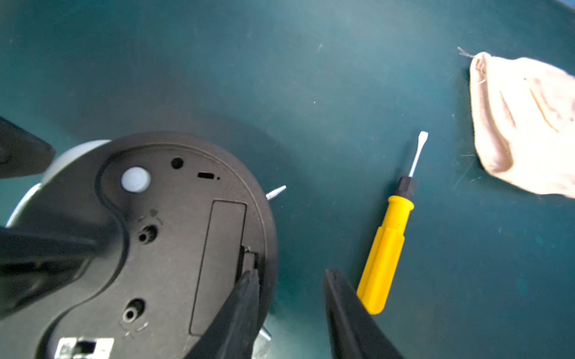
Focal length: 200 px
Estimate the distance from the camera to the yellow-handled screwdriver seen at (385, 255).
15.2 centimeters.
Estimate the distance from the camera to the spot at (90, 338).
8.6 centimeters.
Estimate the distance from the camera to the spot at (114, 346).
8.7 centimeters.
Estimate the distance from the camera to the spot at (199, 182).
10.8 centimeters.
Estimate the distance from the camera to the spot at (121, 17).
18.7 centimeters.
Estimate the distance from the camera to the spot at (129, 75).
17.4 centimeters.
